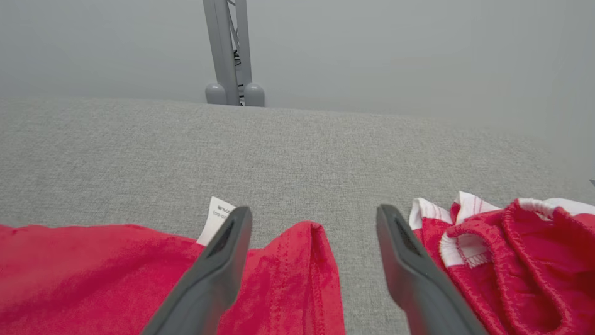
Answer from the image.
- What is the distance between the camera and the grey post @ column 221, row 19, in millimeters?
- 508 millimeters.
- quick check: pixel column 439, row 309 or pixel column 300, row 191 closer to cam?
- The closer one is pixel column 439, row 309.
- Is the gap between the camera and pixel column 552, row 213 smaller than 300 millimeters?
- yes
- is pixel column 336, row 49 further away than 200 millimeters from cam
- yes
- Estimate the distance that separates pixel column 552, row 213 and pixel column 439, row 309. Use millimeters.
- It's about 156 millimeters.
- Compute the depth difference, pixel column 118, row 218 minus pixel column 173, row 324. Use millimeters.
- Close to 146 millimeters.
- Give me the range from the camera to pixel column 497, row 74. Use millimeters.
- Roughly 531 millimeters.
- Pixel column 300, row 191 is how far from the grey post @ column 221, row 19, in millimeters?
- About 400 millimeters apart.
